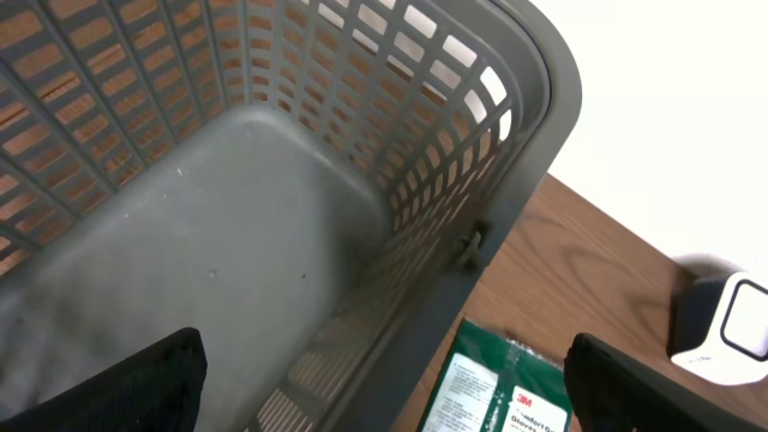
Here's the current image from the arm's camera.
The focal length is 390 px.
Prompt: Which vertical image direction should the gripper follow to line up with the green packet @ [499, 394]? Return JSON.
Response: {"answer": "down"}

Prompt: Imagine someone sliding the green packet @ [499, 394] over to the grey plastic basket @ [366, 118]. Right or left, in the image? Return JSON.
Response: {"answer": "left"}

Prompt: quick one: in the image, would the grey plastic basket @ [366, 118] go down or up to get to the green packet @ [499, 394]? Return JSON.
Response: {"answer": "down"}

